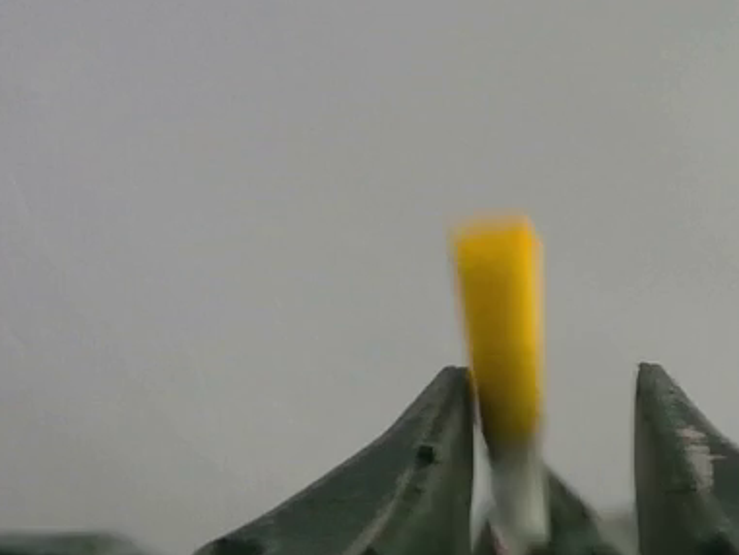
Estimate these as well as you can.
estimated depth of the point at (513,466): 14 cm.
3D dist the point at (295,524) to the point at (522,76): 66 cm.
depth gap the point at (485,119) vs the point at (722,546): 64 cm.
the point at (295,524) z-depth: 9 cm.
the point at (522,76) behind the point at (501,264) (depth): 59 cm.
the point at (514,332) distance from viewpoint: 12 cm.
